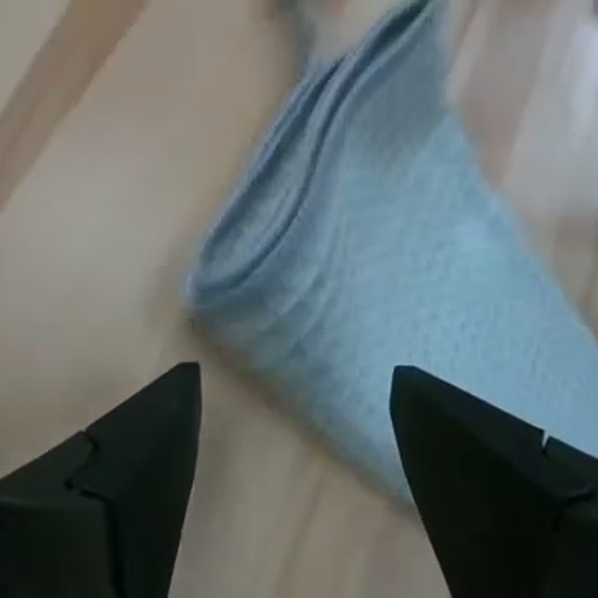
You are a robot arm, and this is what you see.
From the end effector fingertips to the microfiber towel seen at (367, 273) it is 6.6 cm.
